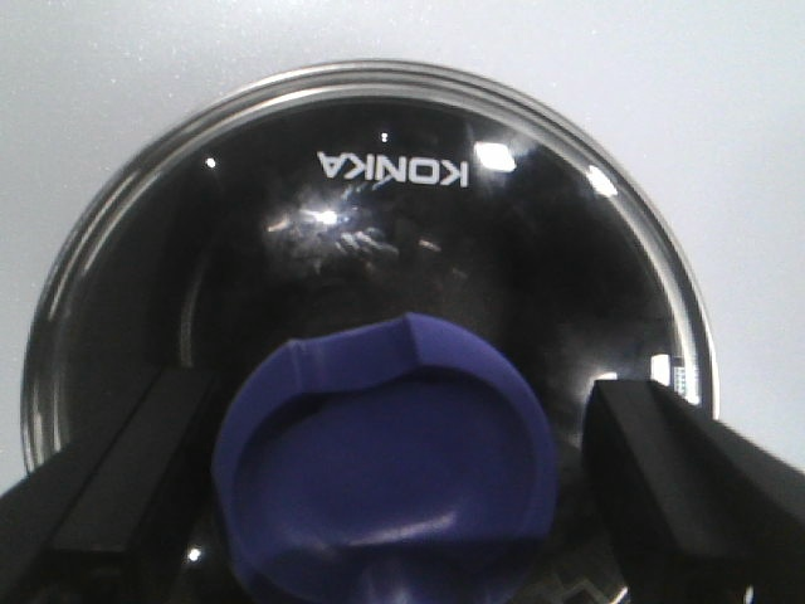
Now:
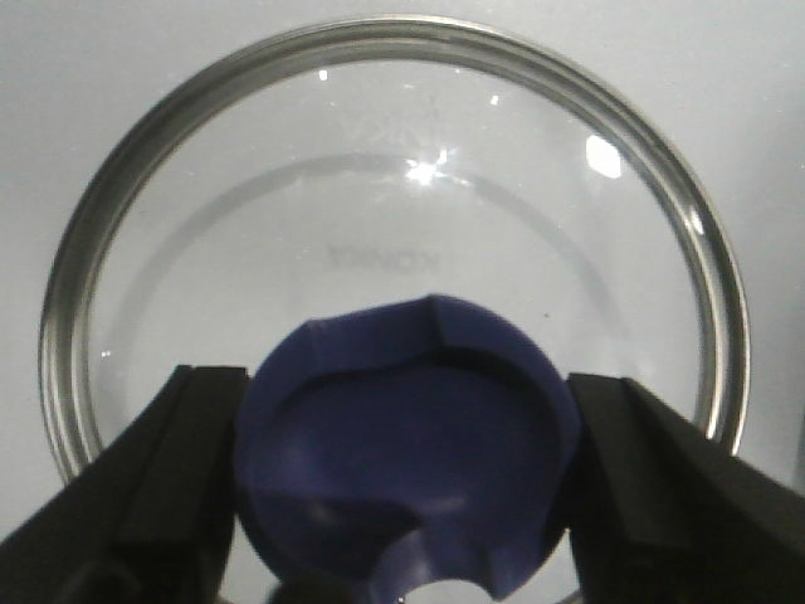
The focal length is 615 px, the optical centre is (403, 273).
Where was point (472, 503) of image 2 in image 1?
moved
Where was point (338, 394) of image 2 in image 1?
moved
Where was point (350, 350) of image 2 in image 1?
moved
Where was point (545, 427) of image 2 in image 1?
on the gripper
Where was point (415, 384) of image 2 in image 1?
moved
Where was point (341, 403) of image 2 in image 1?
moved
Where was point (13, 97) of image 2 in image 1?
out of view
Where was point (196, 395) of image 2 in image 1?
on the gripper
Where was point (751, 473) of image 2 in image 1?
on the gripper
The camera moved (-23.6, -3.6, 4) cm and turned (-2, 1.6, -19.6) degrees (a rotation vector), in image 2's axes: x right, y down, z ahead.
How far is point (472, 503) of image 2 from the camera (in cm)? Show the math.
Match in image 1: it moved, so can't triangulate
Estimated depth ≈ 9.2 cm
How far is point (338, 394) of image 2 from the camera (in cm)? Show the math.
Match in image 1: it moved, so can't triangulate
Estimated depth ≈ 9.0 cm
